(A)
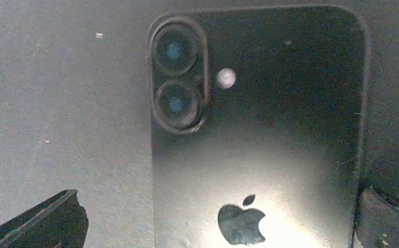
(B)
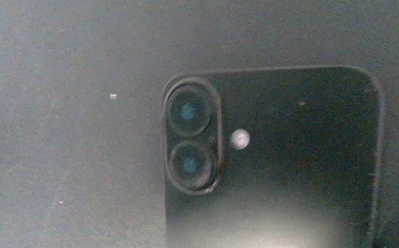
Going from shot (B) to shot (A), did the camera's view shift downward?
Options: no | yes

yes

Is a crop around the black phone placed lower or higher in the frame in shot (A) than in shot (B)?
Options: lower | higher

higher

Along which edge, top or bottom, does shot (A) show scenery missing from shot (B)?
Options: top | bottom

bottom

